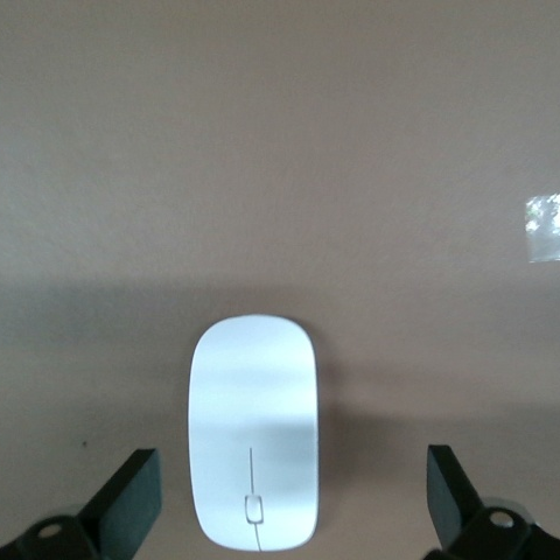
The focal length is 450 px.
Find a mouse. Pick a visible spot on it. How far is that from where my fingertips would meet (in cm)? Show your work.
Where the fingertips would meet: pixel (296, 456), depth ~ 16.4 cm
Mouse: pixel (252, 384), depth ~ 20.7 cm
Ahead = object depth - fingertip depth = 20.7 - 16.4 = 4.3 cm
Right of the fingertips ~ -2.3 cm
Down from the fingertips ~ -1.7 cm
Total distance = sqrt(ahead**2 + right**2 + down**2) = sqrt(4.3**2 + (-2.3)**2 + (-1.7)**2) = 5.2 cm
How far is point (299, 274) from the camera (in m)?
0.218
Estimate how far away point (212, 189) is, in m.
0.217
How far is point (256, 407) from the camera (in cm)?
20.6
